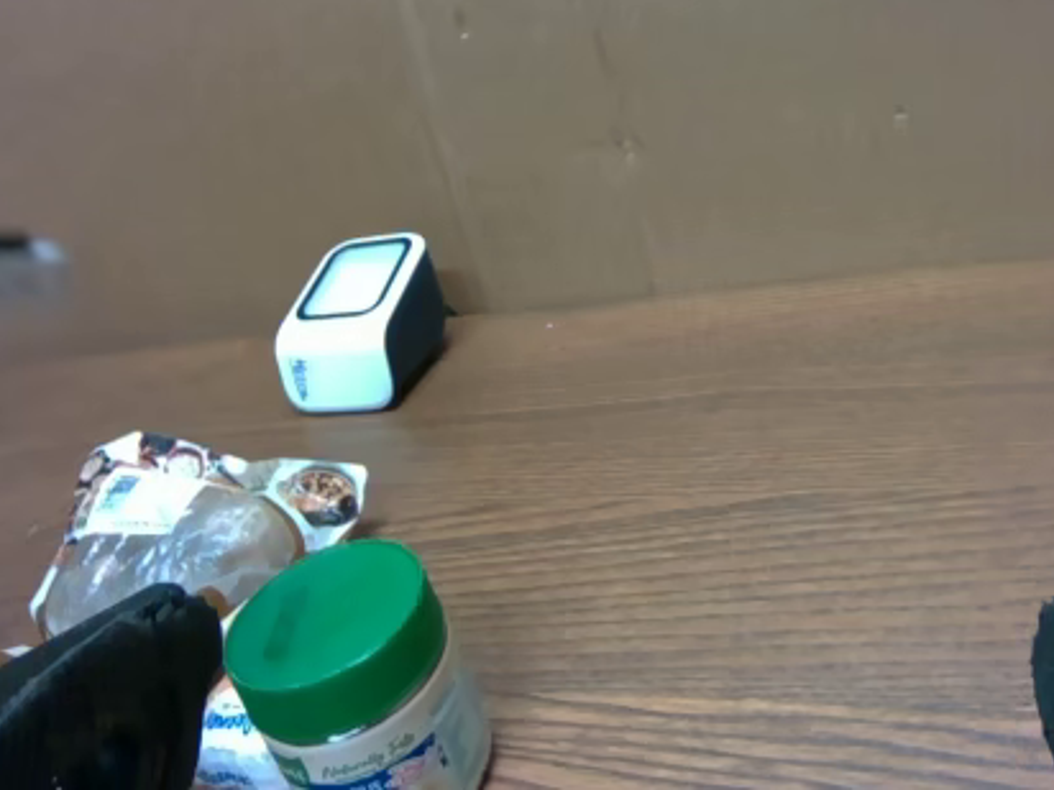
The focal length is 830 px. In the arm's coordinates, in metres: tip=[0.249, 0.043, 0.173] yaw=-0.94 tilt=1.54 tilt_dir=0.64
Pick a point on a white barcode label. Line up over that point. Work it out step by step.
White barcode label: at (144, 497)
Going straight down, the gripper lands: below the image
Gap right in the image ≈ -0.281 m
Gap up in the image ≈ 0.258 m
Image right, in the arm's axes = (cos(yaw), sin(yaw)) = (cos(-0.94), sin(-0.94)) = (0.590, -0.808)
Image up, in the arm's axes = (-sin(yaw), cos(yaw)) = (0.808, 0.590)
Move = gap right × image right + gap up × image up = -0.281 × (0.590, -0.808) + 0.258 × (0.808, 0.590) = (0.043, 0.379) m
New position = tip + move = (0.249, 0.043) + (0.043, 0.379) = (0.292, 0.422) m
Distance to move = √(0.043² + 0.379²) = 0.381 m
Already lined up (within 0.02 m)? 0.381 ≥ 0.02, so no
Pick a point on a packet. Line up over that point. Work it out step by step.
Packet: at (195, 517)
Going straight down, the gripper lands: below the image
Gap right in the image ≈ -0.250 m
Gap up in the image ≈ 0.246 m
Image right, in the arm's axes = (cos(yaw), sin(yaw)) = (cos(-0.94), sin(-0.94)) = (0.590, -0.808)
Image up, in the arm's axes = (-sin(yaw), cos(yaw)) = (0.808, 0.590)
Move = gap right × image right + gap up × image up = -0.250 × (0.590, -0.808) + 0.246 × (0.808, 0.590) = (0.051, 0.347) m
New position = tip + move = (0.249, 0.043) + (0.051, 0.347) = (0.300, 0.390) m
Distance to move = √(0.051² + 0.347²) = 0.351 m
Already lined up (within 0.02 m)? 0.351 ≥ 0.02, so no
